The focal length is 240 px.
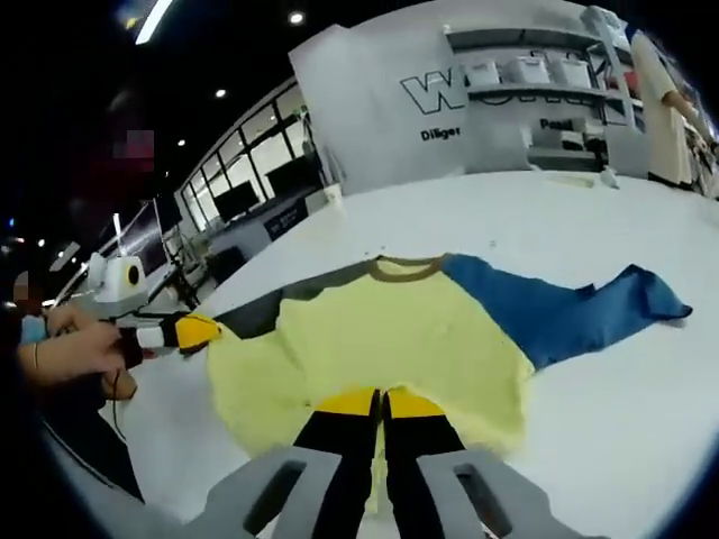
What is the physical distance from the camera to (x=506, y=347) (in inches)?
6.58

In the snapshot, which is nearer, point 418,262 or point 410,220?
point 418,262

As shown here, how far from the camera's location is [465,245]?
320 millimetres

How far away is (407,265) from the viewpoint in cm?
31.7

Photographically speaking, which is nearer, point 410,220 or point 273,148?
point 410,220

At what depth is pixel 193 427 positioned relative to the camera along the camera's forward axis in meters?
0.198

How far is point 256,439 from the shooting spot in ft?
0.541

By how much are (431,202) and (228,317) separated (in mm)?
494

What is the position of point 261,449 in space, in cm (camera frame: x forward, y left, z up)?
(15.8, 9.9, -15.2)

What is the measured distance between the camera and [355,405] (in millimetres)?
90

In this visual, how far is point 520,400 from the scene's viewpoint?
0.130m

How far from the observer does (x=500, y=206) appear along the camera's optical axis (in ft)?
1.272

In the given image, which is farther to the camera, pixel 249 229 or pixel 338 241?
pixel 249 229

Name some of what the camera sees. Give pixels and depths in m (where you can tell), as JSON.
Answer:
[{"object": "white table", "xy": [629, 427]}, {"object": "blue sleeve", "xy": [573, 314], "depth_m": 0.160}, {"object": "grey sleeve", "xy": [264, 312], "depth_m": 0.363}]

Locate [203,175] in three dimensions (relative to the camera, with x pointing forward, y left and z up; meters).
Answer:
(4.299, 4.067, 2.561)

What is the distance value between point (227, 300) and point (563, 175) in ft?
2.920

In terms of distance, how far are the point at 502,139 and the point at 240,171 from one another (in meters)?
4.609

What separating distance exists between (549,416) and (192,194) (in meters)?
6.974
